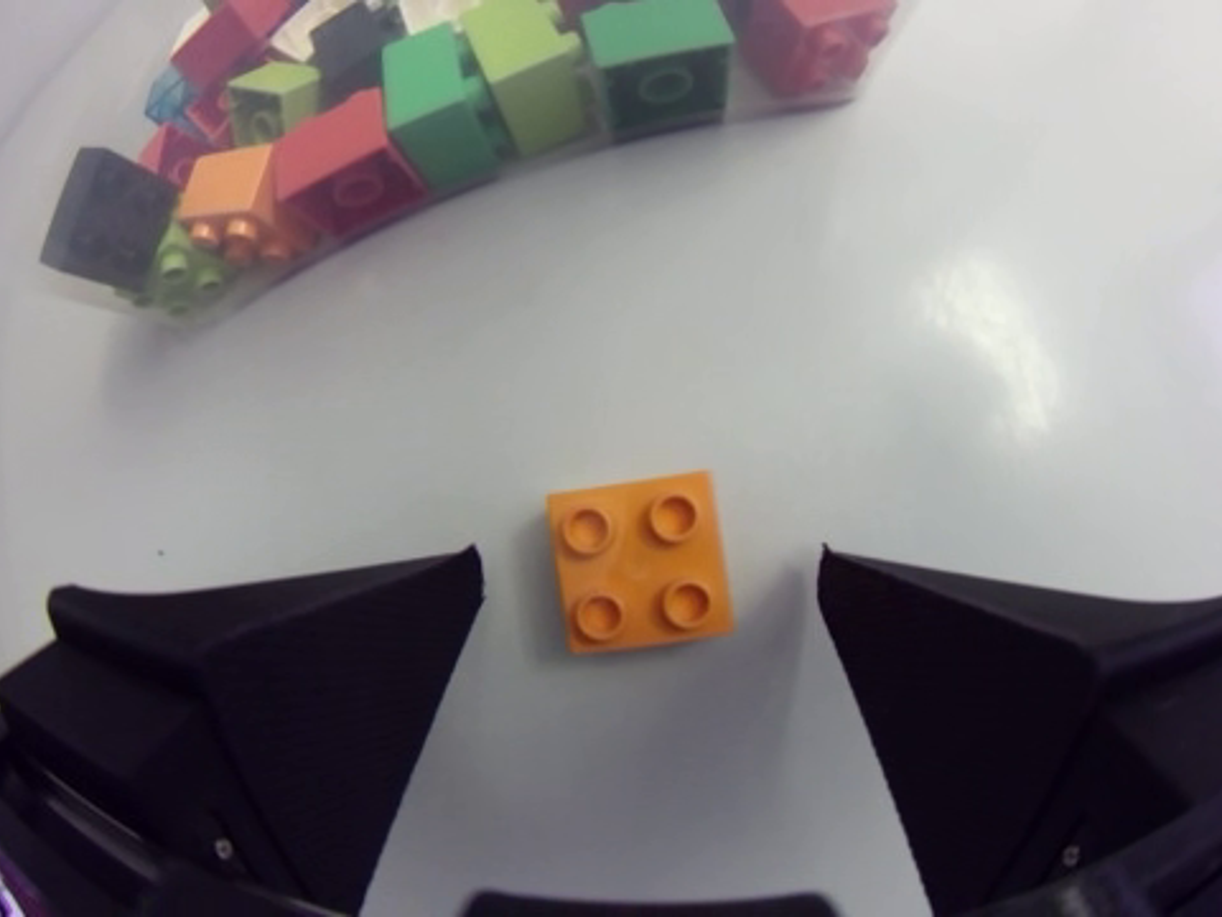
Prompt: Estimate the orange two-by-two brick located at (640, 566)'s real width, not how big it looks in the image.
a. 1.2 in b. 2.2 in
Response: a

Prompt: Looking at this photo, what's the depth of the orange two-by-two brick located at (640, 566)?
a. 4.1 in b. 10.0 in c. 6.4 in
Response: a

